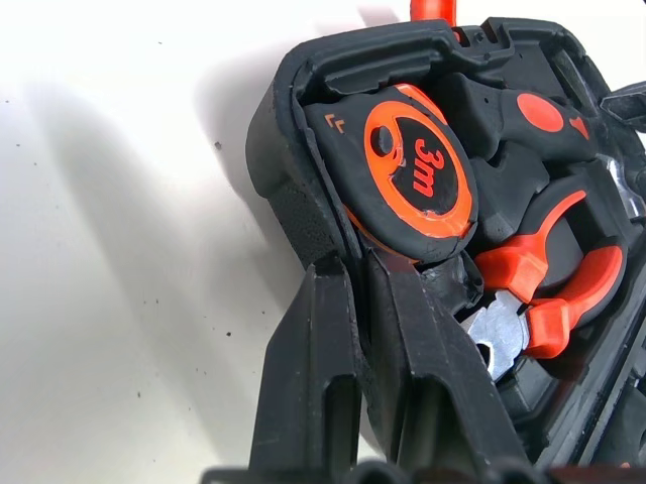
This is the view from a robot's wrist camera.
the spot at column 44, row 394 distance from the tape measure at column 409, row 177: 10.1 cm.
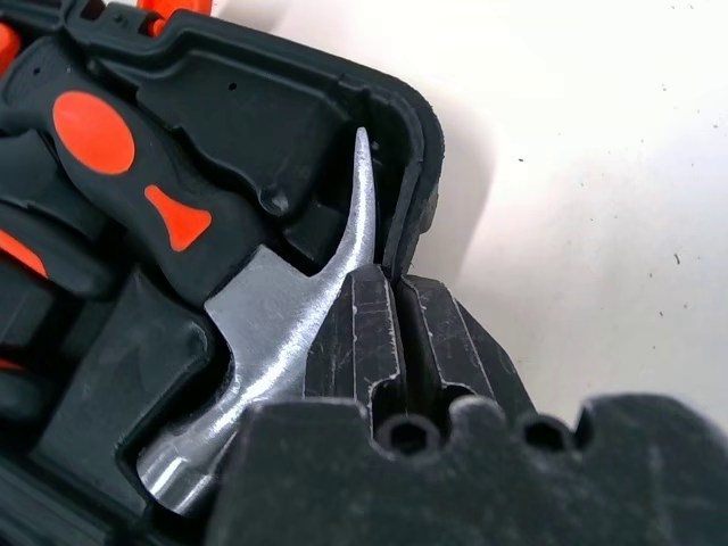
the spot at column 530, row 258 distance from the spot at column 338, row 278: 5.2 cm.
